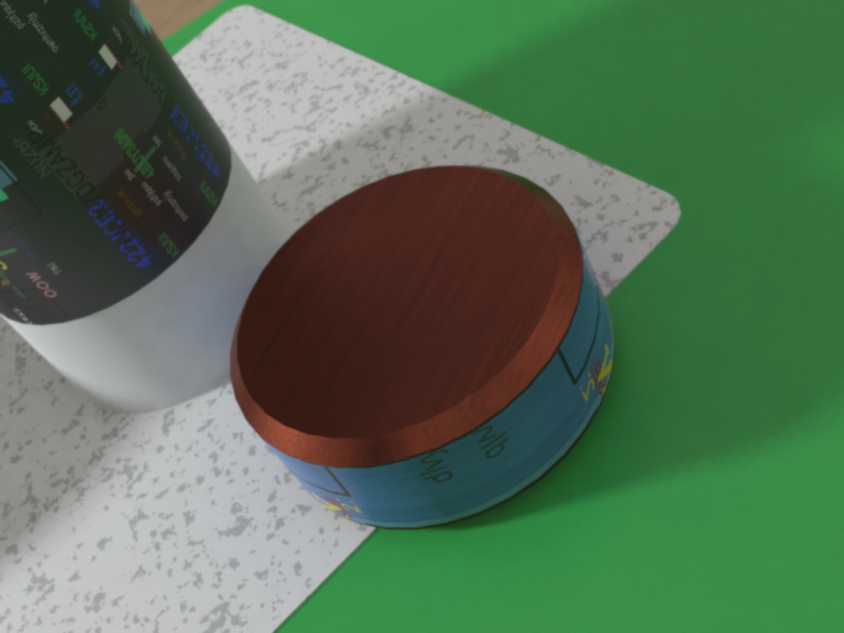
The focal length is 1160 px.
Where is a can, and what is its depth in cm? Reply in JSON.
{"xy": [425, 347], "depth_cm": 24.3}
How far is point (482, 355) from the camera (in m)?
0.236
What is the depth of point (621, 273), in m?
0.282
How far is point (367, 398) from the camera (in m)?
0.240
